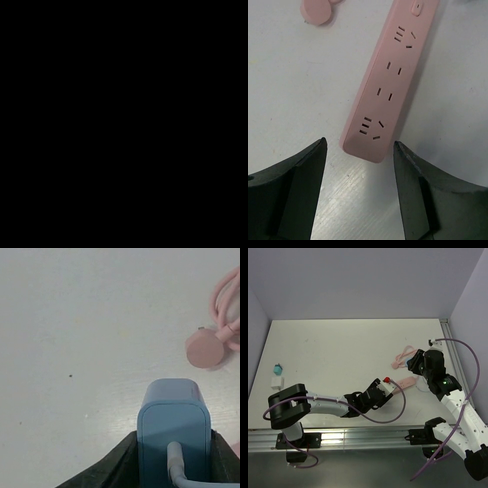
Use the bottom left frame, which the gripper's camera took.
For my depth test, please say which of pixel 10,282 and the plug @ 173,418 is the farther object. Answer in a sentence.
Given pixel 10,282 and the plug @ 173,418, the farther one from the lens is pixel 10,282.
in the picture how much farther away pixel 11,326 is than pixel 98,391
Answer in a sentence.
From the viewpoint, pixel 11,326 is farther than pixel 98,391 by approximately 10.5 cm.
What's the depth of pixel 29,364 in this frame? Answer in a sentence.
The camera depth at pixel 29,364 is 48.5 cm.
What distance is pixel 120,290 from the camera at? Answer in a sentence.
Looking through the camera, pixel 120,290 is about 42.4 cm away.
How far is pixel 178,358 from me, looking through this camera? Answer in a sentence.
The distance from the camera to pixel 178,358 is 36.3 cm.
